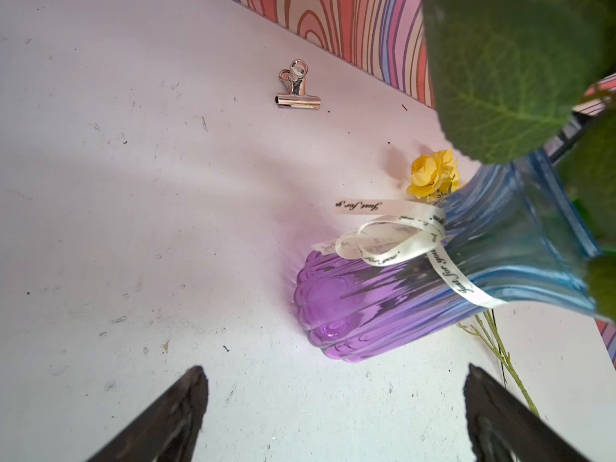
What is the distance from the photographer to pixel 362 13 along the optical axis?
0.43 meters

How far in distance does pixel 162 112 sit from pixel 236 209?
0.11 meters

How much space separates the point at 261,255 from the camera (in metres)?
0.27

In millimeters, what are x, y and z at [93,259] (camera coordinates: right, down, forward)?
(-153, 19, 213)

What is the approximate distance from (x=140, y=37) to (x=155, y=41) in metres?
0.01

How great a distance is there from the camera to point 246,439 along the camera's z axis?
0.698 feet

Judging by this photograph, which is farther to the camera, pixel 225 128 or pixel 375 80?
pixel 375 80

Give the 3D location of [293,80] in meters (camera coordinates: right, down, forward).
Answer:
(-0.017, -0.184, 0.359)

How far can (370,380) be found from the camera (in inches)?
10.74

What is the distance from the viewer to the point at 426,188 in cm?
37.4

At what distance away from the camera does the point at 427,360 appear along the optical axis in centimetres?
31.2

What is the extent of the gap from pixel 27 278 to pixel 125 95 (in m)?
0.17

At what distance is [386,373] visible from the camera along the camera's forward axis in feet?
0.93

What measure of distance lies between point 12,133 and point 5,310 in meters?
0.12

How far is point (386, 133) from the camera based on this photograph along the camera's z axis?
1.458 ft

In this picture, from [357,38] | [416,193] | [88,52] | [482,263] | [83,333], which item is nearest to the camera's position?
[482,263]

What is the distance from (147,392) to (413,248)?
19.8 centimetres

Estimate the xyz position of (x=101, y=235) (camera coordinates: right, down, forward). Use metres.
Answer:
(-0.153, 0.003, 0.221)

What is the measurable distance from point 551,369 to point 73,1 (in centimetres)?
75.7

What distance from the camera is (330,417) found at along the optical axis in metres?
0.24

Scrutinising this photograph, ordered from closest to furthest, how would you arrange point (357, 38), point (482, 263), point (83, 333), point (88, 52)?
point (482, 263), point (83, 333), point (88, 52), point (357, 38)

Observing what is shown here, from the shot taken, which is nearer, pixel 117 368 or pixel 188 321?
pixel 117 368

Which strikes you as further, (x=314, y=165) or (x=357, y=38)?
(x=357, y=38)
